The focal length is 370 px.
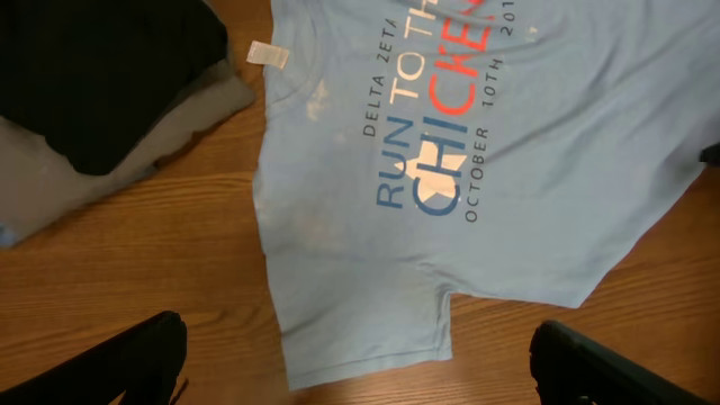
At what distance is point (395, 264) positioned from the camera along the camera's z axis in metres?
0.441

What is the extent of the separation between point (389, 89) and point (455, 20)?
117 mm

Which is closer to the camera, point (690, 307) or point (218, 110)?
point (218, 110)

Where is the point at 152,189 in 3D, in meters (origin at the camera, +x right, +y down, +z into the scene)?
(-0.245, -0.016, 0.425)

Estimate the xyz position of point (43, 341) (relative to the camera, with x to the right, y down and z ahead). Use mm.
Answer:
(-370, 161, 421)

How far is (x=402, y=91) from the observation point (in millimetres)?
439

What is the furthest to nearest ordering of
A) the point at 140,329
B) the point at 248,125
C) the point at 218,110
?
the point at 248,125, the point at 218,110, the point at 140,329

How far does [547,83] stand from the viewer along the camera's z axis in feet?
1.472

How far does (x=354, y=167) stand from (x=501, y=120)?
0.188m

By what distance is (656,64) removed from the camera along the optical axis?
45.6cm

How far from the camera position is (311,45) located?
0.433 m

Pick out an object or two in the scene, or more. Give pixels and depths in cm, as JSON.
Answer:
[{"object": "small white tag", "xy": [268, 53], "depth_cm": 42.9}]

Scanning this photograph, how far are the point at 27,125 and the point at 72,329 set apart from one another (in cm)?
24.5

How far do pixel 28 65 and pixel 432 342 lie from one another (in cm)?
48.2

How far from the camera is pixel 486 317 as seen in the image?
1.469 feet

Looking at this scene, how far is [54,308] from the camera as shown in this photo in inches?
16.59

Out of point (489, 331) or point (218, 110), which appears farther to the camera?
point (489, 331)

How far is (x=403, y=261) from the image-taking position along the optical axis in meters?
0.441
